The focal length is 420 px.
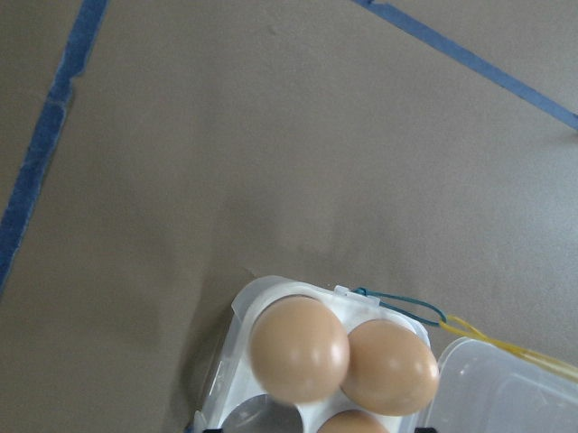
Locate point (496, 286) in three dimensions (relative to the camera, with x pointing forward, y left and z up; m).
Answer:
(0.272, -0.134, -0.044)

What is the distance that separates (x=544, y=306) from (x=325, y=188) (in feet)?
0.605

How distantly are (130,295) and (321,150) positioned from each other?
0.120m

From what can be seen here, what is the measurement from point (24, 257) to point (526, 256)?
0.953ft

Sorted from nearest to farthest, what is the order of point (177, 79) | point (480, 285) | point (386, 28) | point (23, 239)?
point (23, 239) → point (177, 79) → point (386, 28) → point (480, 285)

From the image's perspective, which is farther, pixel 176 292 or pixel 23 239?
pixel 176 292

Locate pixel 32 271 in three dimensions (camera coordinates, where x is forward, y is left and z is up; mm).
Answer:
(178, 109, -23)

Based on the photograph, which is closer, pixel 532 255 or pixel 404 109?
pixel 404 109

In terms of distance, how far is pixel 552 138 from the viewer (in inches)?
11.37

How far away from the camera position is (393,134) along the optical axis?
24.3 centimetres

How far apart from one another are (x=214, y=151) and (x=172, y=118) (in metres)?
0.024

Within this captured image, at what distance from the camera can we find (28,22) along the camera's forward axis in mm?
176

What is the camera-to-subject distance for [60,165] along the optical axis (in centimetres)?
18.2

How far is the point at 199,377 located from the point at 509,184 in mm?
225

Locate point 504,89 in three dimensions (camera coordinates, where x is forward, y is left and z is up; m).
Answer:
(0.272, -0.139, 0.084)

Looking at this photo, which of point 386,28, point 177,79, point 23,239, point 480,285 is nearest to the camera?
point 23,239

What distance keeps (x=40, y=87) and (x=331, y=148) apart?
14.0cm

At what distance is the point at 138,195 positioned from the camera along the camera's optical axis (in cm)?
19.3

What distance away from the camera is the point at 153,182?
0.641ft

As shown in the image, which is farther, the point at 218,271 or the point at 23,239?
the point at 218,271

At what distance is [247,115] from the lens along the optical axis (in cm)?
21.1

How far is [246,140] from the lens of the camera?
21.1cm

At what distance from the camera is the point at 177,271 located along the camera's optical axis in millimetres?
200
